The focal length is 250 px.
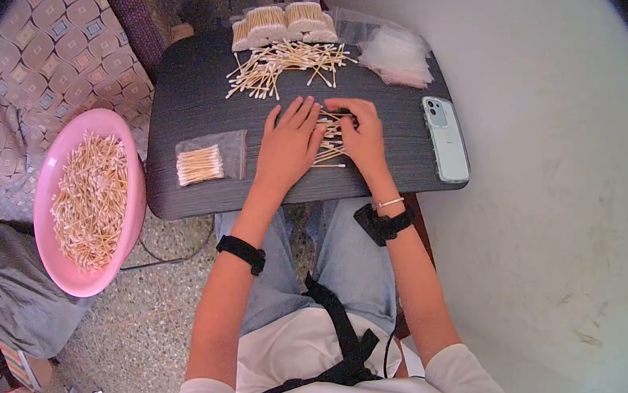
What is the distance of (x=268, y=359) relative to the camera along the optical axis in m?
0.324

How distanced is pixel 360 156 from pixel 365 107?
0.080 meters

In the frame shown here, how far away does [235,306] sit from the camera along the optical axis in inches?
10.43

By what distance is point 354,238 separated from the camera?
411 mm

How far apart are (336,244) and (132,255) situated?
0.819 metres

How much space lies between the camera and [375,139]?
0.335 meters

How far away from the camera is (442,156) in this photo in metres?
0.389

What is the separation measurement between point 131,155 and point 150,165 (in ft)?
0.157

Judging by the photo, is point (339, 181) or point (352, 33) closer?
point (339, 181)

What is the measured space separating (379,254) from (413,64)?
0.378 metres

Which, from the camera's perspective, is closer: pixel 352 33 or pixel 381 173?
pixel 381 173

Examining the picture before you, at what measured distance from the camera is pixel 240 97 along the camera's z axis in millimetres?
371

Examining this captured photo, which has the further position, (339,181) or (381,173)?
(339,181)

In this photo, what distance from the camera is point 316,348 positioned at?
0.335 meters

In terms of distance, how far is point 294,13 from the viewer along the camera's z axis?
35.5 cm

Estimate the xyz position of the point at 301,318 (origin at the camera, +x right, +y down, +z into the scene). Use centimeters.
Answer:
(-2.2, 20.7, 37.9)

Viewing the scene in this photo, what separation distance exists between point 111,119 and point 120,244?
0.760 feet

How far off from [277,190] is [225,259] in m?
0.112

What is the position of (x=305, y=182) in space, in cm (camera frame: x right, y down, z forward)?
(-1.3, -2.2, 37.1)

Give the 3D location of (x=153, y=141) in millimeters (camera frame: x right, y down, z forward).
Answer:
(-274, -103, 346)

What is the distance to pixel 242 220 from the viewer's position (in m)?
0.308
